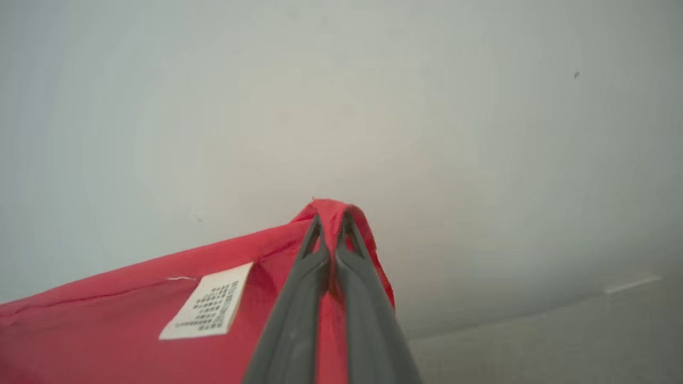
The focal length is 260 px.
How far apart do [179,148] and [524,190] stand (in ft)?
1.647

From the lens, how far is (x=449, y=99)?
0.305 meters

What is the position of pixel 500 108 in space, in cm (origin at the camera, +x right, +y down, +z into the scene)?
(18.7, -12.3, 30.1)

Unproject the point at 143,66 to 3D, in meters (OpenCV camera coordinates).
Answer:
(-0.266, -0.194, 0.334)

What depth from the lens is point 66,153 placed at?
0.424 metres

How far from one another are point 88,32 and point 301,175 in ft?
1.098

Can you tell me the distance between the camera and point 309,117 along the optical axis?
1.111ft

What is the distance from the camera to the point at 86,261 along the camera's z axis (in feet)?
1.828

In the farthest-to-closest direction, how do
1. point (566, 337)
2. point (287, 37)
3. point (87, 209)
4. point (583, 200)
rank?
1. point (87, 209)
2. point (583, 200)
3. point (287, 37)
4. point (566, 337)

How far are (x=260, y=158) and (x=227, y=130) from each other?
0.190 feet

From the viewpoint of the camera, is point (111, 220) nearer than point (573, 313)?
No

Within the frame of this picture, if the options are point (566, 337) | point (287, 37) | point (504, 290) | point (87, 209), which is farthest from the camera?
point (87, 209)

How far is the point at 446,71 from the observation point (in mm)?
292

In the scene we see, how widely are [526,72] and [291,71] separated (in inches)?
10.70

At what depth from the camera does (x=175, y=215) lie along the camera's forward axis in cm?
45.2

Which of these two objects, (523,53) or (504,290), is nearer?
(523,53)

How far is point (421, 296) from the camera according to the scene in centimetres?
45.8

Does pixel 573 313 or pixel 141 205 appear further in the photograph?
pixel 141 205

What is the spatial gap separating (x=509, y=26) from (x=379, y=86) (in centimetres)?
14.7

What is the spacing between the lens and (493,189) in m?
0.348

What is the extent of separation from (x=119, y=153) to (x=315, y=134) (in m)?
0.335

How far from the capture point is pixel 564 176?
0.327 m

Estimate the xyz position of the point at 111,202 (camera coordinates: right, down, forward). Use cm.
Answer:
(-42.7, -1.7, 46.4)
